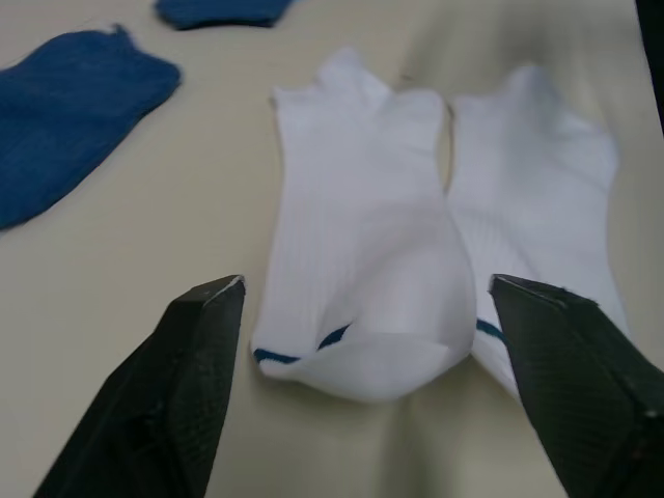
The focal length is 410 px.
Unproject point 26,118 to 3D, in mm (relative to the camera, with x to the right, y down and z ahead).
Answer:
(-169, -72, 223)

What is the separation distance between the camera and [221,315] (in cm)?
8.4

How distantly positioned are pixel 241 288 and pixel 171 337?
34 mm

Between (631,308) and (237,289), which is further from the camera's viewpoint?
(631,308)

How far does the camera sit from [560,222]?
19.3 centimetres

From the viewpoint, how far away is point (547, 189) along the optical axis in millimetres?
208

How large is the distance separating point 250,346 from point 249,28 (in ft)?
0.896

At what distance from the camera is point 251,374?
0.459ft

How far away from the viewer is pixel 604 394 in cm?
6.1

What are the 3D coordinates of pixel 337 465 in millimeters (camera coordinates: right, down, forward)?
(2, 65, 122)

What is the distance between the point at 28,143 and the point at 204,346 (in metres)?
0.208

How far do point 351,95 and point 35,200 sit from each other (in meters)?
0.183

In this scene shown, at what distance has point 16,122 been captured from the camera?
0.220m

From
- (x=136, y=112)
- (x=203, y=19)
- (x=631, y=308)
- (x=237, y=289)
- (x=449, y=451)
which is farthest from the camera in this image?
(x=203, y=19)

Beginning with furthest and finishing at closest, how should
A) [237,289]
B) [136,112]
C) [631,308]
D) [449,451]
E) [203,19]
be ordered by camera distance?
[203,19], [136,112], [631,308], [449,451], [237,289]

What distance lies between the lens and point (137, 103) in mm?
241

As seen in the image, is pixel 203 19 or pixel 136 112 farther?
pixel 203 19

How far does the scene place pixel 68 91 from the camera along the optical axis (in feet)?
0.791

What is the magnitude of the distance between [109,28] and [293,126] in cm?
19.9

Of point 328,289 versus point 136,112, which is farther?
point 136,112

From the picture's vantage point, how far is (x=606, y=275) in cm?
17.5

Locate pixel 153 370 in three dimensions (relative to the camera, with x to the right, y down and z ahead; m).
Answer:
(-0.027, 0.019, 0.062)
